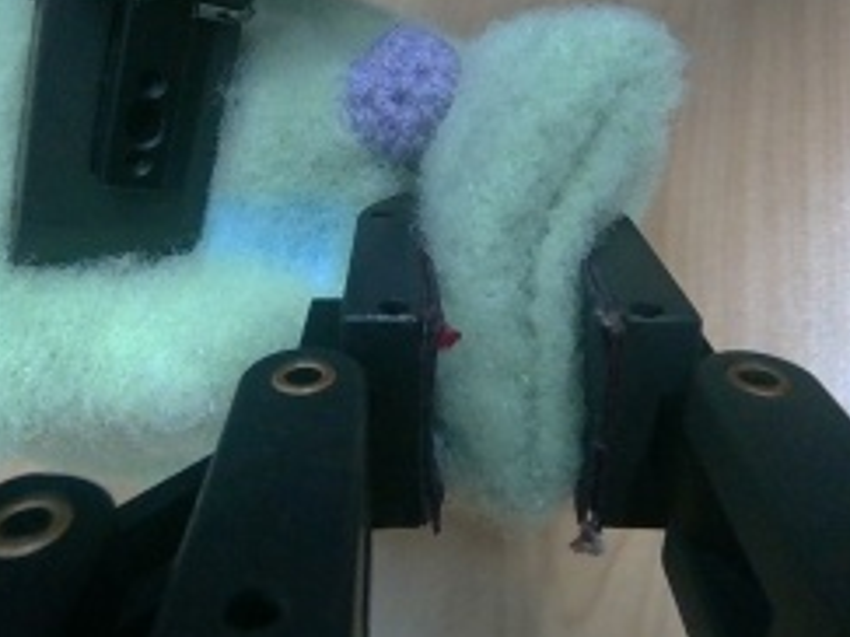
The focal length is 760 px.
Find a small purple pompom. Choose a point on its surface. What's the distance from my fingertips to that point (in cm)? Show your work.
Where the fingertips would meet: pixel (481, 285), depth ≈ 11.4 cm
Small purple pompom: pixel (404, 75), depth ≈ 9.8 cm
Ahead = object depth - fingertip depth = 9.8 - 11.4 = -1.6 cm
Right of the fingertips ≈ -1.1 cm
Down from the fingertips ≈ -2.8 cm
Total distance = sqrt(ahead^2 + right^2 + down^2) = sqrt((-1.6)^2 + (-1.1)^2 + (-2.8)^2) = 3.4 cm
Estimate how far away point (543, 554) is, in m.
0.141
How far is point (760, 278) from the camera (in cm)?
15.4
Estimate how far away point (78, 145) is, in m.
0.087
